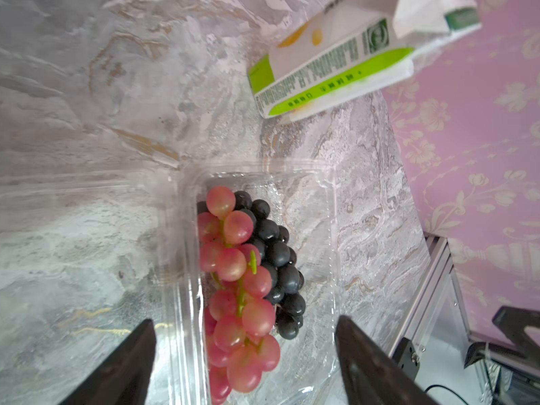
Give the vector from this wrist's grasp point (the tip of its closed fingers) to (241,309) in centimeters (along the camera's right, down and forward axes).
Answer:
(-0.6, 0.8, 3.4)

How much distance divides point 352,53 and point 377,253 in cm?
28.2

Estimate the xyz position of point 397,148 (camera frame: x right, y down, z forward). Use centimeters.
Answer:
(19.5, -7.9, 37.7)

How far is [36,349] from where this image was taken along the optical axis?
12.3 centimetres

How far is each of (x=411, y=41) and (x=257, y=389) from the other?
0.279 metres

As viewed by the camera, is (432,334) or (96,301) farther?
(432,334)

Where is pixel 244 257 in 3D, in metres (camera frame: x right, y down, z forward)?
(-0.016, 0.030, 0.131)

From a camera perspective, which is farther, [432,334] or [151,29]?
[432,334]

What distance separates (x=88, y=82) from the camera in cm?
13.4

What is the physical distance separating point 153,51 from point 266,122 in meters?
0.109

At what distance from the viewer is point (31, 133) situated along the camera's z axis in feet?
0.389

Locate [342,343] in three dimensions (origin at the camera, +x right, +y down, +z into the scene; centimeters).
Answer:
(2.7, 5.1, 9.3)

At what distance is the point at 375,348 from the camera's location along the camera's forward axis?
0.260ft

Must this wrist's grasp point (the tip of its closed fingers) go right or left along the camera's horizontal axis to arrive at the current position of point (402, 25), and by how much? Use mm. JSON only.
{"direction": "right", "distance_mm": 69}

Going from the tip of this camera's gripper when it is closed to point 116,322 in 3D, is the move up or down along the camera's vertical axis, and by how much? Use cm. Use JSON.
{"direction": "down", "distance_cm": 2.9}

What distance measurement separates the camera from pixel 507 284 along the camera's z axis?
48.8cm

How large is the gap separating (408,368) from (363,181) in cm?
30.1

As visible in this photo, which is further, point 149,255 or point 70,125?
point 149,255

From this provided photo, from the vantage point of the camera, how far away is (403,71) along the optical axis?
5.19 inches

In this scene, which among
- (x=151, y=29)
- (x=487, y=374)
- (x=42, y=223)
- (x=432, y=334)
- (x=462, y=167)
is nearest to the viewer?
(x=42, y=223)

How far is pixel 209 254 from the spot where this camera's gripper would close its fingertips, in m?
0.051

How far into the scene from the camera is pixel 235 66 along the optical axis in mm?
200

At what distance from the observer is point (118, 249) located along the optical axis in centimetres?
14.8

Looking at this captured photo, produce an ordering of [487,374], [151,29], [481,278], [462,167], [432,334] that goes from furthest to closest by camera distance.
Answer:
[487,374] → [481,278] → [432,334] → [462,167] → [151,29]

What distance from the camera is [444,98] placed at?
37.3 centimetres

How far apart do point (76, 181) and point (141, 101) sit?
0.067m

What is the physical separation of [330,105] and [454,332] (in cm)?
60.2
